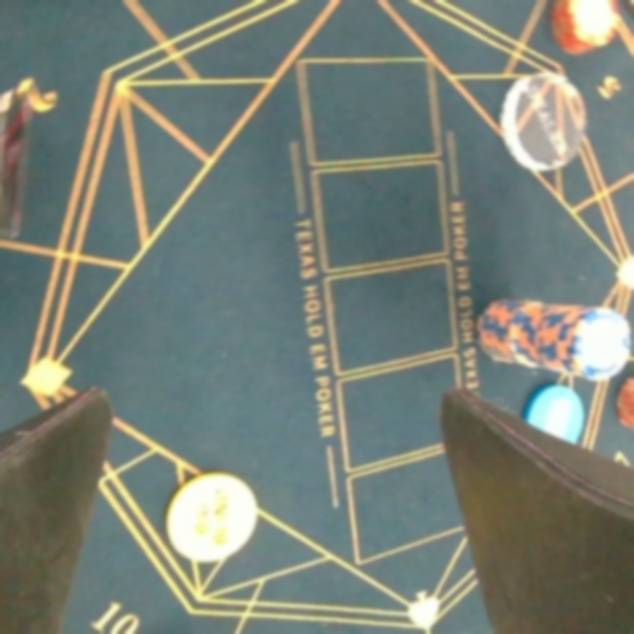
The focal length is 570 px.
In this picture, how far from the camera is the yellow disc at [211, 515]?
Roughly 32.3 cm.
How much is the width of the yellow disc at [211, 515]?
Roughly 5.2 cm.
